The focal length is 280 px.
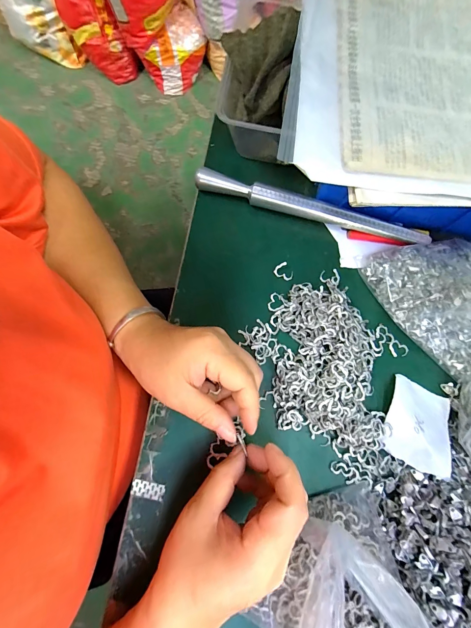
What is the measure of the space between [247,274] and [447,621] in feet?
0.97

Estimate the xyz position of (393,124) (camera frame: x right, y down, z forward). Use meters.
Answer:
(0.116, -0.139, 0.206)

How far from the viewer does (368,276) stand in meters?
0.28

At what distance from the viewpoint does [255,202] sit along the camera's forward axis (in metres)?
0.29

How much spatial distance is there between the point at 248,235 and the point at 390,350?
0.598ft

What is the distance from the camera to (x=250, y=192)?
28.7cm

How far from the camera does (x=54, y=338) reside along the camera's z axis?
0.551ft

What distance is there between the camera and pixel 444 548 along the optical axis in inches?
8.04

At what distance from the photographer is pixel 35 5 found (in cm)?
113.4

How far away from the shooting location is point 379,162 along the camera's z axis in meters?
0.20

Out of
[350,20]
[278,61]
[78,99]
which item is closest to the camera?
[350,20]

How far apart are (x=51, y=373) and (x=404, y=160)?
273mm

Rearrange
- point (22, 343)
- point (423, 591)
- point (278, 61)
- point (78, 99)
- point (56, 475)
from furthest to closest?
1. point (78, 99)
2. point (278, 61)
3. point (423, 591)
4. point (56, 475)
5. point (22, 343)

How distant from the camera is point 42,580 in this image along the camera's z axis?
0.15 meters

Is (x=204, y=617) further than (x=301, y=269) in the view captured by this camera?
No

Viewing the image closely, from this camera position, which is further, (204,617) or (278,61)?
(278,61)

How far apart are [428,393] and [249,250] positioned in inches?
8.64

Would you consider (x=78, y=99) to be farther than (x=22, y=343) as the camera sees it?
Yes

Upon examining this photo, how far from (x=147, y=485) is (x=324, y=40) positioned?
39.6 centimetres

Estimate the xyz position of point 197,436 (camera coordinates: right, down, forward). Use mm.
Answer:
(-34, 110, 253)

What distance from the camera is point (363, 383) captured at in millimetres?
253

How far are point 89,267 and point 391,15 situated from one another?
32.1cm

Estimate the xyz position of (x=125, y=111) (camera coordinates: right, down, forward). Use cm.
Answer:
(-47.6, -88.1, 122.6)
